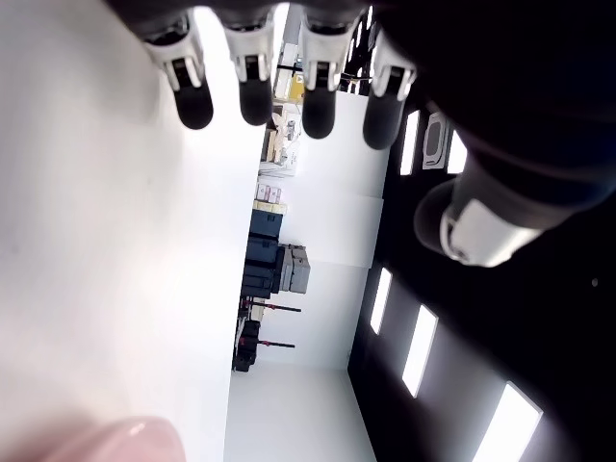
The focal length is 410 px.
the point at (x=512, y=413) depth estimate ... 2.07 m
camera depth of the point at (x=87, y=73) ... 0.07 m
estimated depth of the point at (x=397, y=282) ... 4.10 m
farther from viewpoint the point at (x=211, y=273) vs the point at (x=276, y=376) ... The point at (x=276, y=376)
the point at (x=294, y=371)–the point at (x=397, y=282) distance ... 1.56 m
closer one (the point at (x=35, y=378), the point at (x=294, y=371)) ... The point at (x=35, y=378)
